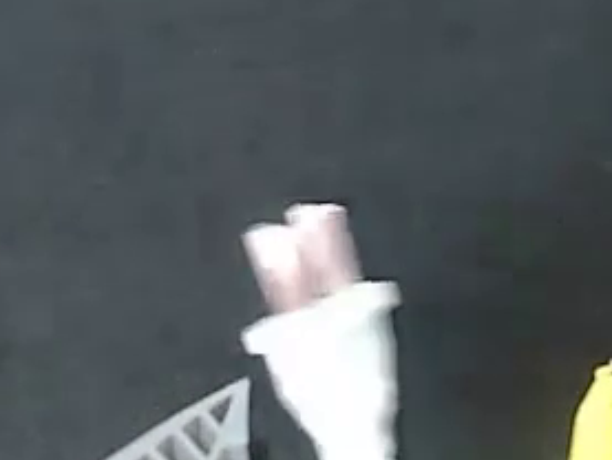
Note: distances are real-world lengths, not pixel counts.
Straight-line distance, the point at (228,346) to the point at (526,430)? Answer: Approximately 5.3 centimetres
I'd like the distance from the camera to the point at (595,27). Answer: Approximately 17.3 centimetres
Is distance camera to the point at (608,408) smaller than 6 centimetres? Answer yes or no. Answer: No
From where this photo was taken, how far away is the point at (489,354)? Answer: Approximately 17.2 centimetres
Distance of the point at (526,430) from the lens? Answer: Approximately 17.2 centimetres
Looking at this photo, what's the depth of the point at (511,71)? Answer: Approximately 17.2 centimetres
In this picture, how far from the camera is the point at (496,408)? Answer: Approximately 17.2 centimetres
Estimate how far from the lens the point at (228,346) is. Answer: Approximately 17.1 centimetres
